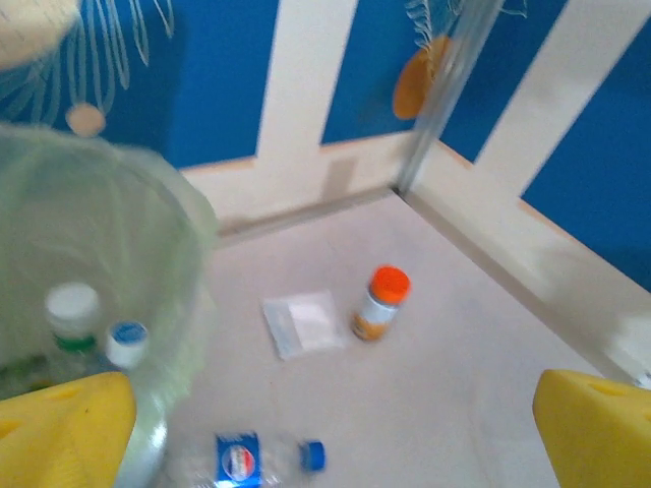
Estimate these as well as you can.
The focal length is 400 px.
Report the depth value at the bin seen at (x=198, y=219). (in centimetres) Its depth is about 26.2cm.
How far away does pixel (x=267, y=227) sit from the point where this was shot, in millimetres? Estimated at 709mm.
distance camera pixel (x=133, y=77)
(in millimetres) It's about 434mm away.
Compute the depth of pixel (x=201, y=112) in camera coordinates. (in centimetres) Depth: 51.2cm.
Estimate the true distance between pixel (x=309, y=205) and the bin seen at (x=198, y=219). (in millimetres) It comes to 534mm.
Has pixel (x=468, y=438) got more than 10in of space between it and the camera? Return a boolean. true
